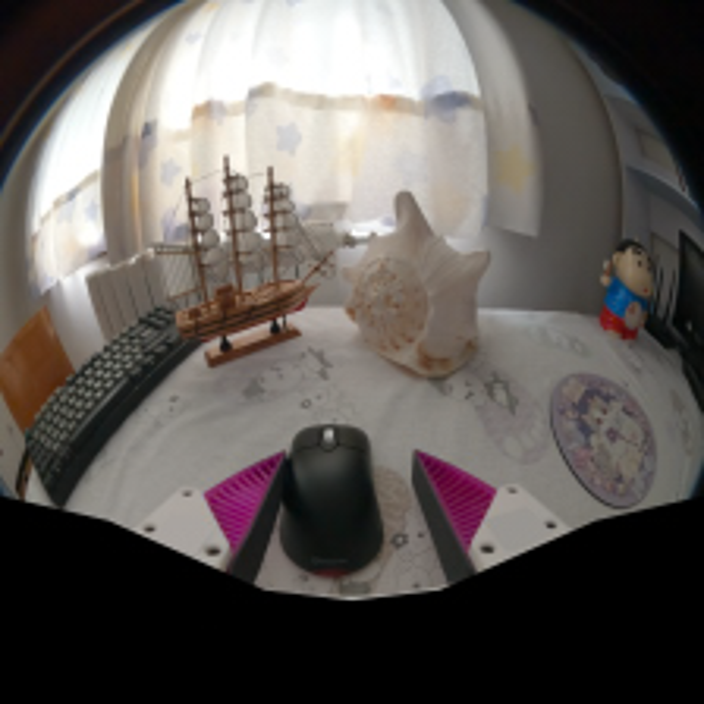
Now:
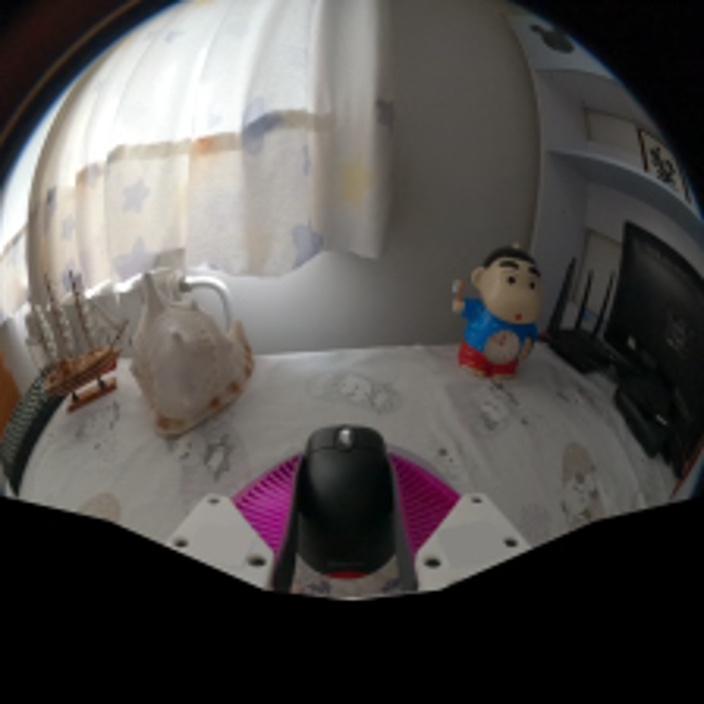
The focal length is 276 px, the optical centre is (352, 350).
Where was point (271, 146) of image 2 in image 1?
[465, 120]
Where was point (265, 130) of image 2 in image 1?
[456, 105]
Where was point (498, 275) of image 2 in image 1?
[631, 258]
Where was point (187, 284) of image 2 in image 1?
[353, 237]
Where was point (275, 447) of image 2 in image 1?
[541, 380]
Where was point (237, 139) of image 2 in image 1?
[417, 107]
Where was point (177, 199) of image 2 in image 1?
[336, 152]
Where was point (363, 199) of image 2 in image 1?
[524, 184]
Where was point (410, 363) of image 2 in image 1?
[578, 324]
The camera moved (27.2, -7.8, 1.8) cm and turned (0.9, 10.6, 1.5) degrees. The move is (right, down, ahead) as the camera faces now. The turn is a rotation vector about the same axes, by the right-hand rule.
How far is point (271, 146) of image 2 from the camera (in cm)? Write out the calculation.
In image 1: (465, 120)
Lens distortion: too large to triangulate
Depth ≈ 35.6 cm
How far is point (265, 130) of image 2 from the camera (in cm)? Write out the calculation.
In image 1: (456, 105)
Lens distortion: too large to triangulate
Depth ≈ 33.9 cm
